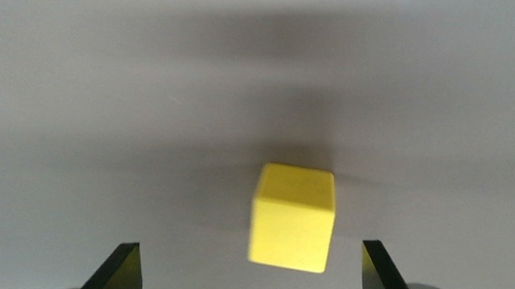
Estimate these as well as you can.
depth at the yellow block - 23.1 cm.
the yellow block grasp width - 5.1 cm.
